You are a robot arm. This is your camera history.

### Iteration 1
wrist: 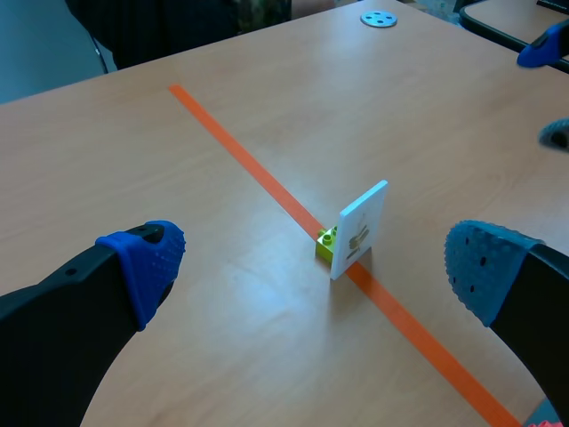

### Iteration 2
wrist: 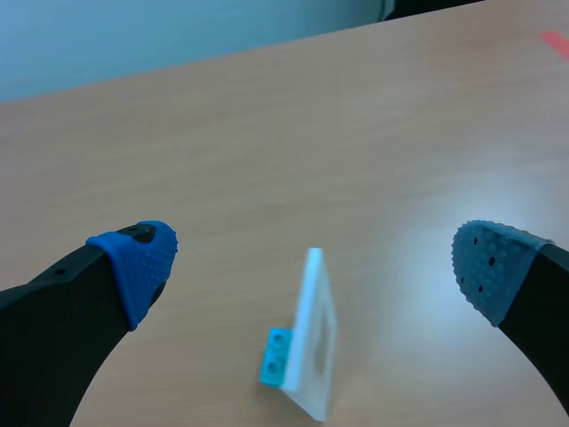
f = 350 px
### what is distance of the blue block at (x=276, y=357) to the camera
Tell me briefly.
Measured from the camera, the blue block at (x=276, y=357) is 0.194m away.

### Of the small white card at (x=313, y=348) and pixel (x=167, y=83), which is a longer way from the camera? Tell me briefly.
For the small white card at (x=313, y=348) versus pixel (x=167, y=83), the deeper object is pixel (x=167, y=83).

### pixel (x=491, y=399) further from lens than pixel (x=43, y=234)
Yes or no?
No.

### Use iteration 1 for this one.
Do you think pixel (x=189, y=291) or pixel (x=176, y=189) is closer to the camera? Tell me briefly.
Comparing how far pixel (x=189, y=291) and pixel (x=176, y=189) are from the camera, the nearer is pixel (x=189, y=291).

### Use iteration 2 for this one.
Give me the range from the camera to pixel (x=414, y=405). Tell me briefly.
Pixel (x=414, y=405) sits 0.192m from the camera.

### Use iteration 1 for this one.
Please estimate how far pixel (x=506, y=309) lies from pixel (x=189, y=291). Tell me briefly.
The straight-line distance between pixel (x=506, y=309) and pixel (x=189, y=291) is 0.278m.

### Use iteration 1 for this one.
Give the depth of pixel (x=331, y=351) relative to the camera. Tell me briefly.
From where the picture was taken, pixel (x=331, y=351) is about 0.292m away.

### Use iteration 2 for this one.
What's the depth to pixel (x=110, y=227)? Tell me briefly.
In camera coordinates, pixel (x=110, y=227) has a depth of 0.298m.

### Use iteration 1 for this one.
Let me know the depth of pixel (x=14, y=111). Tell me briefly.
The camera sees pixel (x=14, y=111) at a depth of 0.472m.

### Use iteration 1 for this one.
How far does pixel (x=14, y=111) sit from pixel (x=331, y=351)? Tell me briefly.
The segment joining pixel (x=331, y=351) and pixel (x=14, y=111) has a length of 0.517m.

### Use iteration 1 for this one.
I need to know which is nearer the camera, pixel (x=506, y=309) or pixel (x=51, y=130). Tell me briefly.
Checking pixel (x=506, y=309) against pixel (x=51, y=130), the one with less depth is pixel (x=506, y=309).

